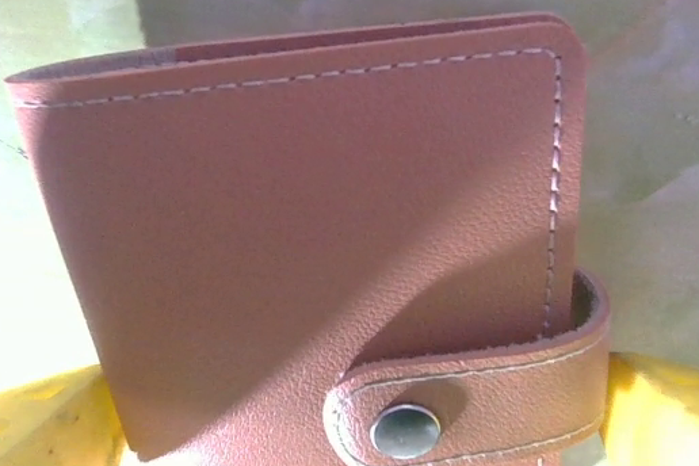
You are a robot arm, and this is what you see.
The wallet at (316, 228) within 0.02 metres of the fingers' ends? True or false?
False.
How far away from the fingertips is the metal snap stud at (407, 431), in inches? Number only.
0.7
